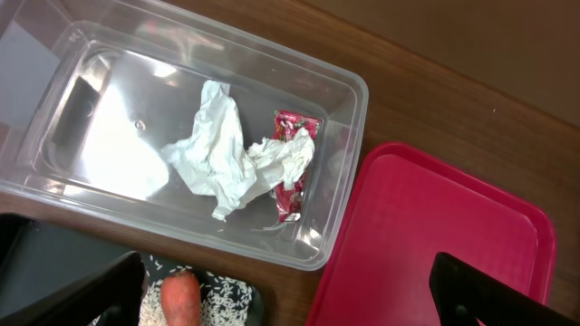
Which way should the end effector shift to line up with the white tissue near x=228, y=173, left or right? Use a full sentence.
Relative to the gripper, the white tissue near x=228, y=173 is on the left.
How far should I advance the hand so its fingertips are level with the red wrapper near x=291, y=121? Report lengths in centimetres. A rough figure will do. Use a full sentence.
The axial distance from the jaws to the red wrapper near x=291, y=121 is 26 cm.
if the hand moves 32 cm straight ahead, does it still fall short of the white tissue near x=228, y=173
True or false?
False.
